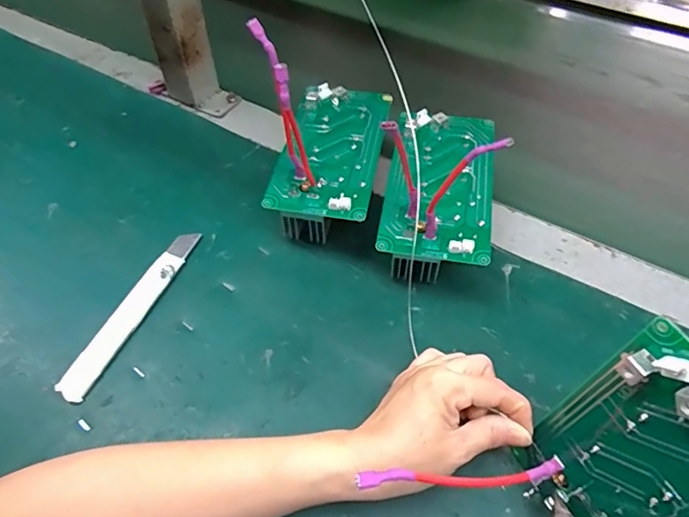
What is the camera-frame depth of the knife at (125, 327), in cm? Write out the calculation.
Opposite edges: (195, 233), (64, 399)
Actual size across the line of sight ≈ 16.2 cm
Size in pixels = √((195 − 64)² + (399 − 233)²) = 211 px
Focal length ≈ 500 px
Distance from the camera = focal length × actual size / size in pixels = 500 × 16.2 / 211 = 38.4 cm
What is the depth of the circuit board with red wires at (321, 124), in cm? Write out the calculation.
Opposite edges: (252, 18), (324, 243)
Actual size across the line of sight ≈ 18.9 cm
Size in pixels = √((324 − 252)² + (243 − 18)²) = 236 px
Distance from the camera = focal length × actual size / size in pixels = 500 × 18.9 / 236 = 40.0 cm
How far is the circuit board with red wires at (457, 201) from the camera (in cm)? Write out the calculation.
Opposite edges: (433, 114), (432, 283)
Actual size across the line of sight ≈ 12.8 cm
Size in pixels = √((433 − 432)² + (283 − 114)²) = 169 px
Distance from the camera = focal length × actual size / size in pixels = 500 × 12.8 / 169 = 37.9 cm
